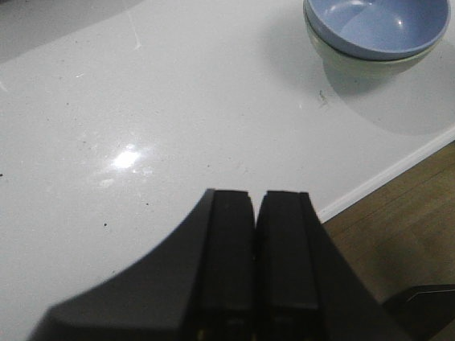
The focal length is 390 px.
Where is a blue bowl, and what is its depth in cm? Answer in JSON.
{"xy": [379, 7], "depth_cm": 41.7}
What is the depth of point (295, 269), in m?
0.080
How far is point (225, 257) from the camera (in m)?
0.084
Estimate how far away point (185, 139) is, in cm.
37.8
